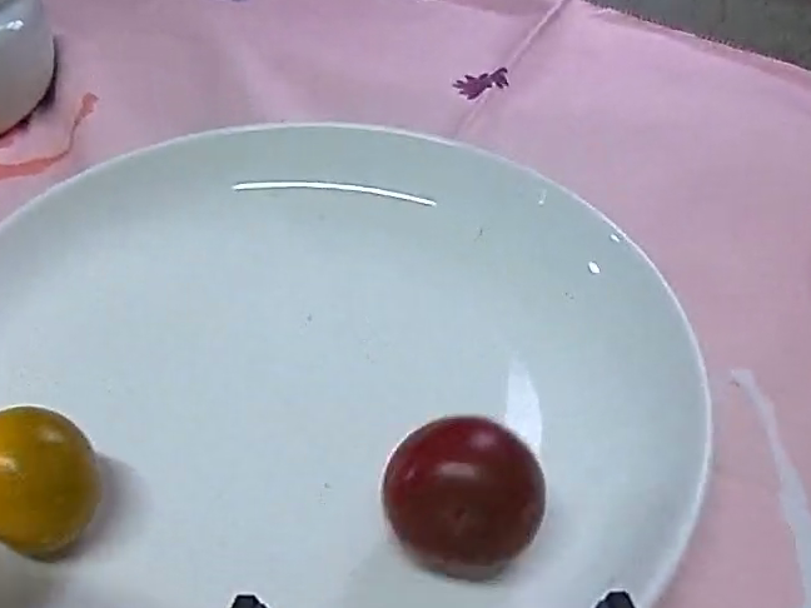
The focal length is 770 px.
Q: 0.8 inches of clearance, enough for the dark red fruit at 463,486? (yes/no)
A: No.
Q: Measure the straight-line distance from the dark red fruit at 463,486 to the orange-yellow fruit at 25,468.
A: I'd say 4 inches.
